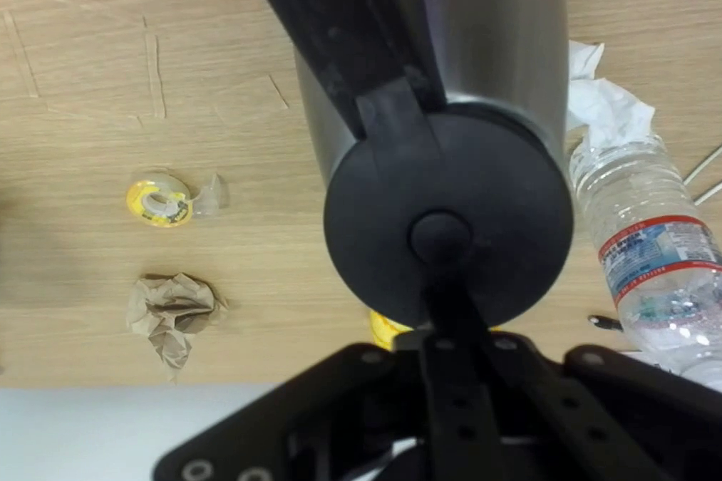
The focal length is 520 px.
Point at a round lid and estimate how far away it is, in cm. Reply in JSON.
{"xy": [466, 218], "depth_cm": 15.0}
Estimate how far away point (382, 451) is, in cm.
12.2
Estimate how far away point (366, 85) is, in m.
0.127
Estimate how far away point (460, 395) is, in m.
0.099
